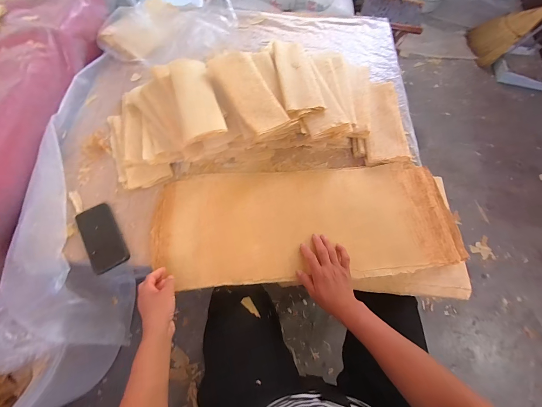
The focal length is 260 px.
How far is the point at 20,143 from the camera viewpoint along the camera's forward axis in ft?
2.13

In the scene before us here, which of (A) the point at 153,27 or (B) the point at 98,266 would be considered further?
(A) the point at 153,27

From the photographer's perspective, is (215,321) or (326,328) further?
(326,328)

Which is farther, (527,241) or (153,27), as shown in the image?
(527,241)

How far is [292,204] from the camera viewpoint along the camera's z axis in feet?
2.12

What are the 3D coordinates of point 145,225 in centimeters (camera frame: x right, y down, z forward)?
(-30.4, 5.2, 63.7)

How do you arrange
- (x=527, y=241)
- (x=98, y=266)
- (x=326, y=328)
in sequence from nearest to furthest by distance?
1. (x=98, y=266)
2. (x=326, y=328)
3. (x=527, y=241)

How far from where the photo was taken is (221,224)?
61.9 cm

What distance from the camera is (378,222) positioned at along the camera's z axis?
65.2cm

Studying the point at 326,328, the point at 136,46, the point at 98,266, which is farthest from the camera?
the point at 326,328

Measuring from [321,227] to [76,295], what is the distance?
592 mm

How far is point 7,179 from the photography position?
613mm

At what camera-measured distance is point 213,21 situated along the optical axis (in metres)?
0.84

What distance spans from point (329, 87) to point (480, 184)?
3.432 feet

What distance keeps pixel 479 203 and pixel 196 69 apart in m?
1.36

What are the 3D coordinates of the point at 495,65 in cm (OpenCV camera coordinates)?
(140.3, -86.1, 164.3)

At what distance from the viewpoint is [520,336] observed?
101.4 centimetres

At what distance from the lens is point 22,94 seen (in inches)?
26.20

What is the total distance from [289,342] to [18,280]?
0.82 m

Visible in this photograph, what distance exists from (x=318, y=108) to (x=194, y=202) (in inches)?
15.44

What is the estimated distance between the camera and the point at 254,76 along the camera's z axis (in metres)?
0.69

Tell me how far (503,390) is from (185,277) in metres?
1.18

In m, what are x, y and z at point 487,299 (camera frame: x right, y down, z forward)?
(0.883, 0.391, 1.072)
